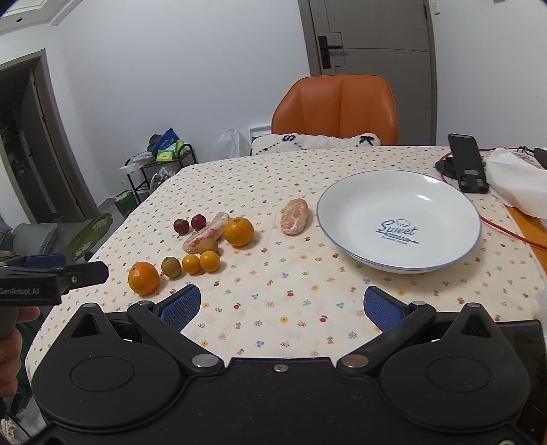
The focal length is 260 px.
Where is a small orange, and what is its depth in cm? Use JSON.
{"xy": [238, 232], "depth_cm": 31.6}
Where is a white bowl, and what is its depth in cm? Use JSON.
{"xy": [397, 221], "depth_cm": 30.8}
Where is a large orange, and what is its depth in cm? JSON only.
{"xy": [143, 278], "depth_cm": 26.7}
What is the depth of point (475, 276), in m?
0.215
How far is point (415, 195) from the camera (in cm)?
32.8
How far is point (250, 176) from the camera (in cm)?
51.2
